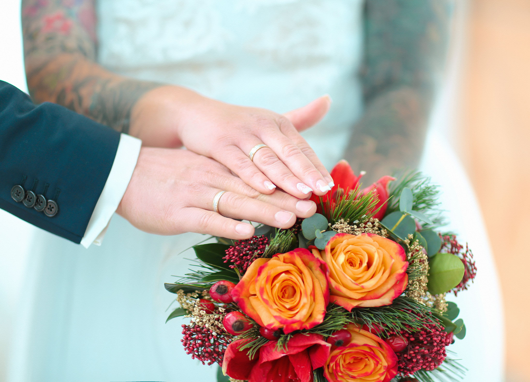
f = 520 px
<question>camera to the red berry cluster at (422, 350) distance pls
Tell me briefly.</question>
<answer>Roughly 380 mm.</answer>
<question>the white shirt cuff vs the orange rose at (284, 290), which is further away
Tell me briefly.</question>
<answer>Probably the white shirt cuff.</answer>
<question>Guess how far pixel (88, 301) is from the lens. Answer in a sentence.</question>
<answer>I'd estimate 552 mm.</answer>
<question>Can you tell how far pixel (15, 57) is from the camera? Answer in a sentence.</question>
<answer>The camera is 665 mm from pixel (15, 57).</answer>
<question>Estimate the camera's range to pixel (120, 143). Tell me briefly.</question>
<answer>Maybe 502 mm.</answer>
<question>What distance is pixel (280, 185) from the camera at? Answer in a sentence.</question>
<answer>I'd say 448 mm.</answer>
